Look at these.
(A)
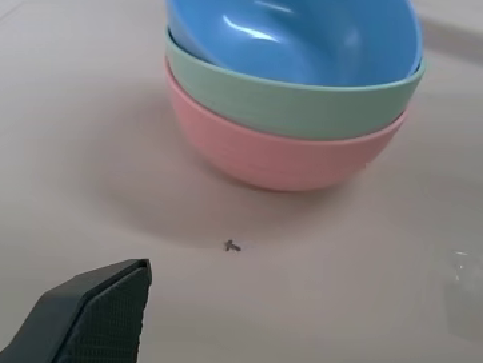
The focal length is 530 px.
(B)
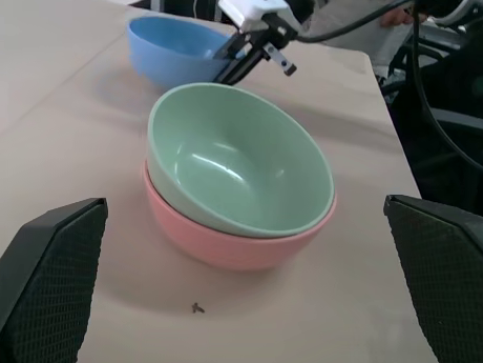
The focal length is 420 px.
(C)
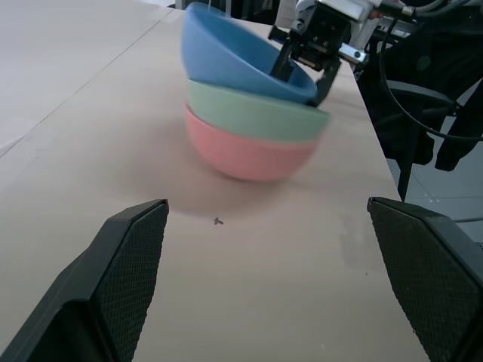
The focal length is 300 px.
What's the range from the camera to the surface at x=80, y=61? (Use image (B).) 52.6 cm.
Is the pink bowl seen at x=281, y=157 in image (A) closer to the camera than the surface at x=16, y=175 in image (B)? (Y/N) Y.
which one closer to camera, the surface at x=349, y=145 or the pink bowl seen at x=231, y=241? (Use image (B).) The pink bowl seen at x=231, y=241.
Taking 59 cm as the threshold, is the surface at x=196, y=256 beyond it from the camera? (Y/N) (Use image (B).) N.
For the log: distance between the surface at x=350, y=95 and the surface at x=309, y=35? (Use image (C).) 23.3 cm.
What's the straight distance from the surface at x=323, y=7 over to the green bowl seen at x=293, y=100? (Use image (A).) 13.4 cm.
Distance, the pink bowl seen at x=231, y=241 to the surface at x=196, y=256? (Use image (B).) 3.9 cm.
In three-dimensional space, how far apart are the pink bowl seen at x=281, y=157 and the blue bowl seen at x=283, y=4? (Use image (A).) 13.8 cm.
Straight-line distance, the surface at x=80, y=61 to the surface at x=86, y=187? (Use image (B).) 26.5 cm.
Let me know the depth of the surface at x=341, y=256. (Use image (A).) 26.7 cm.
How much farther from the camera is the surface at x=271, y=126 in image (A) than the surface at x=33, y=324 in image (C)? 17.9 cm.
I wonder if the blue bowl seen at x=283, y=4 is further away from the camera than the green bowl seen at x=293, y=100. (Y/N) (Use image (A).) Y.
